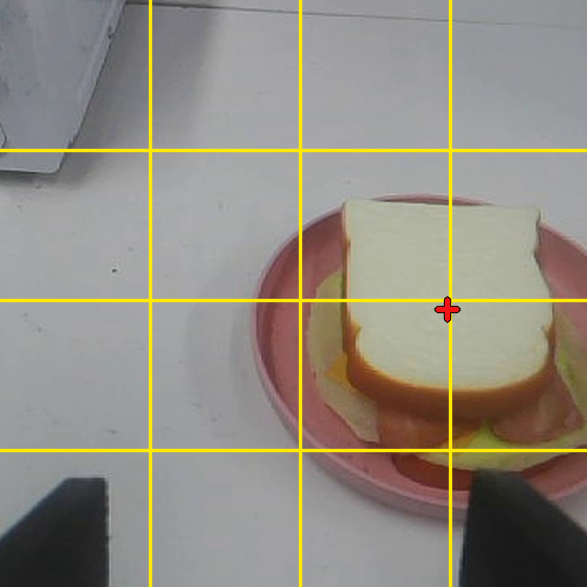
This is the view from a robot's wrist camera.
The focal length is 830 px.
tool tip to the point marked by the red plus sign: 30 cm
